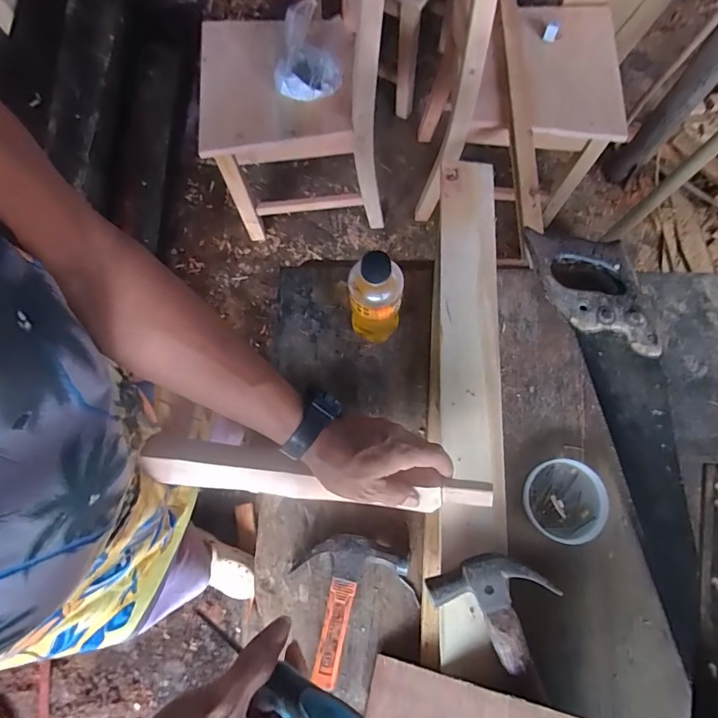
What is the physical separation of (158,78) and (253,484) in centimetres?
167.9

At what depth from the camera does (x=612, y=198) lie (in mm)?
1518

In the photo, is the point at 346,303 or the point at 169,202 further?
the point at 169,202

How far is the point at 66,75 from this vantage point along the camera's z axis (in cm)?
143.8

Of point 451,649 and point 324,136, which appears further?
point 324,136

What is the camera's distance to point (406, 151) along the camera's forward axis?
1.684 metres

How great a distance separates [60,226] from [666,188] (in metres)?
1.475

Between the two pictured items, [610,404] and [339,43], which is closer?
[610,404]

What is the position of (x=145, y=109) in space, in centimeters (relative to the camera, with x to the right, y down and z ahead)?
(-76.7, -89.6, 157.0)

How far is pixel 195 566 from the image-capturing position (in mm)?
733

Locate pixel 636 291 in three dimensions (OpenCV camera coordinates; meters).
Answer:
(0.354, -0.086, 0.559)

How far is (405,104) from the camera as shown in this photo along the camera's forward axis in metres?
1.581

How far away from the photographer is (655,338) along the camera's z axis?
21.51 inches

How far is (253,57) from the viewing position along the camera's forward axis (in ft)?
4.028

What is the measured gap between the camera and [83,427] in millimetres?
318

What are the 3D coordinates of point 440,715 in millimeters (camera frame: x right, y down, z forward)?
(82, 355, 435)

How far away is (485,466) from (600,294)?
267mm

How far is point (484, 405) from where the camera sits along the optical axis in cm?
52.9

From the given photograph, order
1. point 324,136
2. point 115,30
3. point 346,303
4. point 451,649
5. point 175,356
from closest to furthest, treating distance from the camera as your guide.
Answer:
point 175,356 < point 451,649 < point 346,303 < point 324,136 < point 115,30

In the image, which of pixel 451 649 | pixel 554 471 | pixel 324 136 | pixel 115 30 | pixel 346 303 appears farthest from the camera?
pixel 115 30

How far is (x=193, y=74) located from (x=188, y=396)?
1647 millimetres

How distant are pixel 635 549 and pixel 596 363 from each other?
0.721 feet

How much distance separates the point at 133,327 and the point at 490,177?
507 mm
